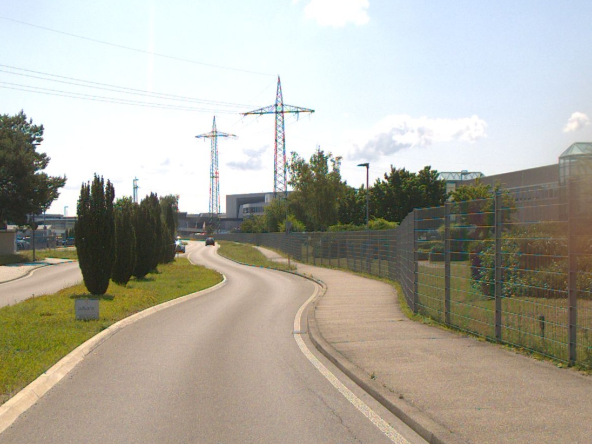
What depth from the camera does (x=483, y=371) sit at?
9.96 m

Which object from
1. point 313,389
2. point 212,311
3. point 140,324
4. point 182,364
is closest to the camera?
point 313,389

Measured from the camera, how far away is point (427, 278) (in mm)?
17216

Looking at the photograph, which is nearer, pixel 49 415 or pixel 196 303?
pixel 49 415

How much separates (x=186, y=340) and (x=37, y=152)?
176 ft

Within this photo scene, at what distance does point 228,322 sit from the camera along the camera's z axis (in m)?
18.1

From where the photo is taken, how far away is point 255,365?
37.2 feet

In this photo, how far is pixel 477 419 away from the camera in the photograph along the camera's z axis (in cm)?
733

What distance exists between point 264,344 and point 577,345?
511cm

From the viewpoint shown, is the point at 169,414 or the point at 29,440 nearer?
the point at 29,440

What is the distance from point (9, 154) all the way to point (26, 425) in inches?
2194

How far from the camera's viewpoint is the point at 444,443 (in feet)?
22.5

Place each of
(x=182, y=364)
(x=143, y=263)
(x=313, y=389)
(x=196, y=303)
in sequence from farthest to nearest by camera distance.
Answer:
(x=143, y=263) → (x=196, y=303) → (x=182, y=364) → (x=313, y=389)

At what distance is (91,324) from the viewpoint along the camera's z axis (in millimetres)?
16323

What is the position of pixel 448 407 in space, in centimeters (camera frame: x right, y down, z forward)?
(135, 158, 789)

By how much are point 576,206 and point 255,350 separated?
200 inches

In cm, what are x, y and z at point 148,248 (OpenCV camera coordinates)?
(-649, 112, 3805)

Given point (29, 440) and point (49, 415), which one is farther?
point (49, 415)

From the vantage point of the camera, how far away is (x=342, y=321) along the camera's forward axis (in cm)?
1679

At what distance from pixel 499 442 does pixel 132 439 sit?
9.32 feet

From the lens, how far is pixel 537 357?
11.0 meters

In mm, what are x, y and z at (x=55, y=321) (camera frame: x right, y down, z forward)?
(-4706, 1847, 16704)

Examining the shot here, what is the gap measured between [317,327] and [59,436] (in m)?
9.37
